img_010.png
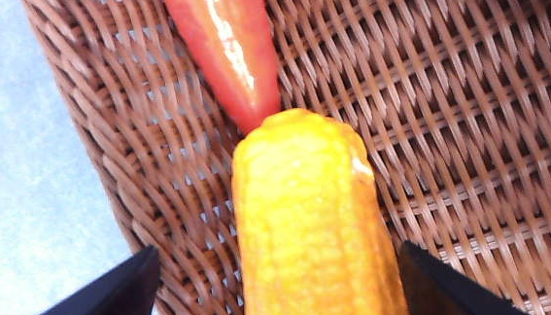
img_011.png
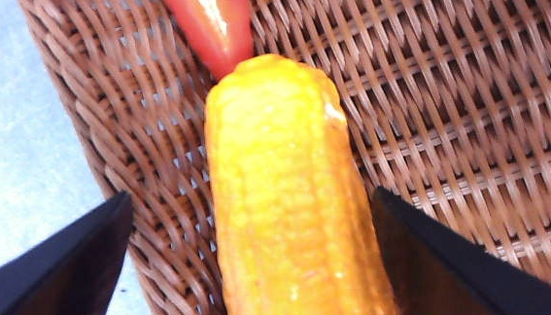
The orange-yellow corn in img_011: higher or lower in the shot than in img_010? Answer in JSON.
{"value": "higher"}
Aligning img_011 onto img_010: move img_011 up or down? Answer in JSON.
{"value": "down"}
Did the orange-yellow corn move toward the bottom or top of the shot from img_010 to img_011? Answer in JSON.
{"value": "top"}
